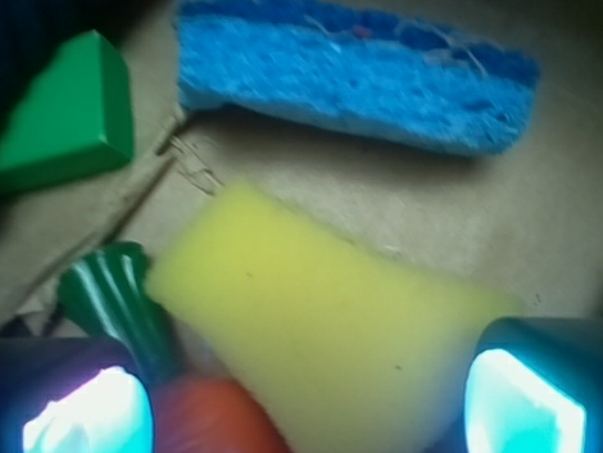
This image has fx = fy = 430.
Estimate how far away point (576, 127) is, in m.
0.093
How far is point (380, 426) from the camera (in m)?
0.065
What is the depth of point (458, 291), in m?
0.069
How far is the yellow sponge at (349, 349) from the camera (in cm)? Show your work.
Physical span ≈ 5.5 cm
Edges: (172, 240), (456, 415)
Span in the image = √((456 − 172)² + (415 − 240)²) = 334 px
Depth = focal length × physical span ÷ span in the image = 430 × 5.5 ÷ 334 = 7.1 cm
